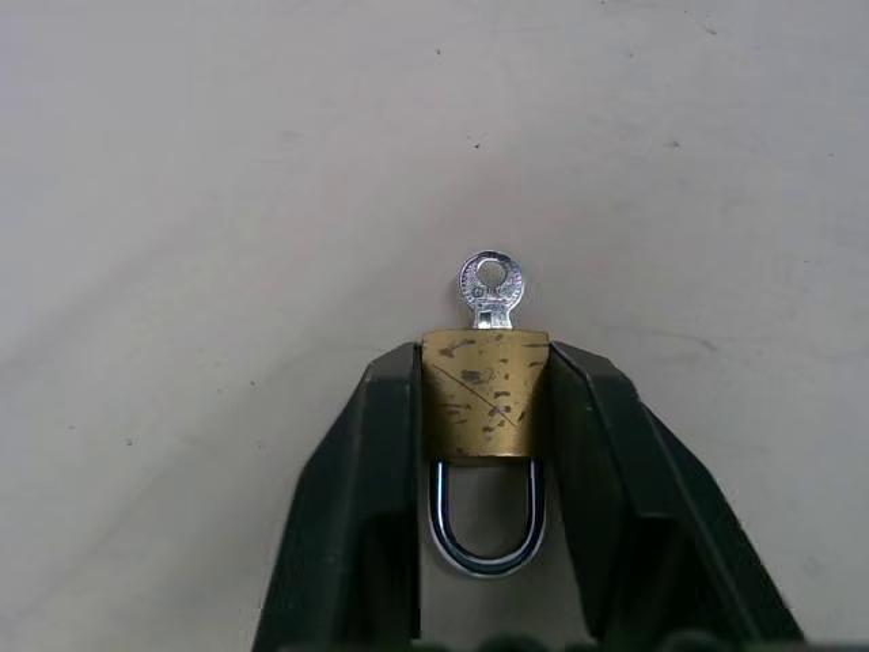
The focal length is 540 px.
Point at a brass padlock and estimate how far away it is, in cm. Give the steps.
Pixel: (484, 413)
Edges: (485, 251), (485, 576)
Span in the image = 576 - 251 = 325 px
True span ~ 5.7 cm
Distance from the camera = focal length * true span / span in the image = 540 * 5.7 / 325 = 9.5 cm
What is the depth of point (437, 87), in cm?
12.2
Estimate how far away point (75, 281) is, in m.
0.10
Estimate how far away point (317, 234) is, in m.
0.11
